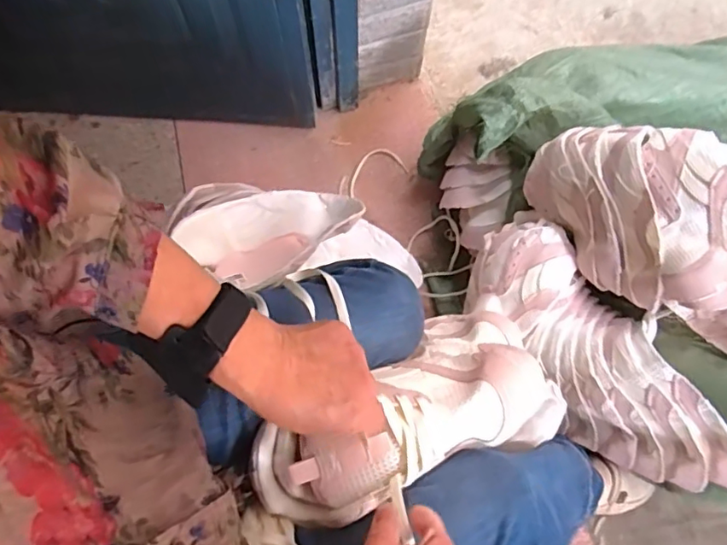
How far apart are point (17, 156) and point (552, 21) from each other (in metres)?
1.224

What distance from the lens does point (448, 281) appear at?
0.935 metres

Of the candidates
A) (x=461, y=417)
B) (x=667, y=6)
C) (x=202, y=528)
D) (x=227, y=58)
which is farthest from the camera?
(x=667, y=6)

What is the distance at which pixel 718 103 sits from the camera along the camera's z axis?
0.785 meters

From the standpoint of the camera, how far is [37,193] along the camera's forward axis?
272 mm

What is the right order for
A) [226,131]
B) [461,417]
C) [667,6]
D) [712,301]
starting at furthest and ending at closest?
[667,6]
[226,131]
[712,301]
[461,417]

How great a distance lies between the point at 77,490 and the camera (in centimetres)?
27.1

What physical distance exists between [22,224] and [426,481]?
348 mm

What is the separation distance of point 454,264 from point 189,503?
0.647 meters

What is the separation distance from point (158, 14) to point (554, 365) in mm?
750

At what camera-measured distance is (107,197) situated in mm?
299

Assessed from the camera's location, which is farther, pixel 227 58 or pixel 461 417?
pixel 227 58

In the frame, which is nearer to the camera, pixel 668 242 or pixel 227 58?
pixel 668 242

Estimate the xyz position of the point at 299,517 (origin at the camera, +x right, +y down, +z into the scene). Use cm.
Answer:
(-5.3, 19.7, 44.6)

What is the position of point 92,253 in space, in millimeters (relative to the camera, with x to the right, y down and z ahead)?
(-149, -11, 290)

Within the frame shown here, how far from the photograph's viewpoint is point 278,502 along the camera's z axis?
1.436ft

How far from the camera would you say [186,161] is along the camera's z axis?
3.294 ft

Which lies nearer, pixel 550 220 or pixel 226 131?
pixel 550 220

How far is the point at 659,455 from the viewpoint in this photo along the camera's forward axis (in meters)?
0.680

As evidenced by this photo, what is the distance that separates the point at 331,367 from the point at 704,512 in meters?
0.813

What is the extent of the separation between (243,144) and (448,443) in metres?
0.758

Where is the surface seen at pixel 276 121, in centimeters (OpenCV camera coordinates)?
(-17.2, -29.5, 103.5)

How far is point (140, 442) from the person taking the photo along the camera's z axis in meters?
0.369
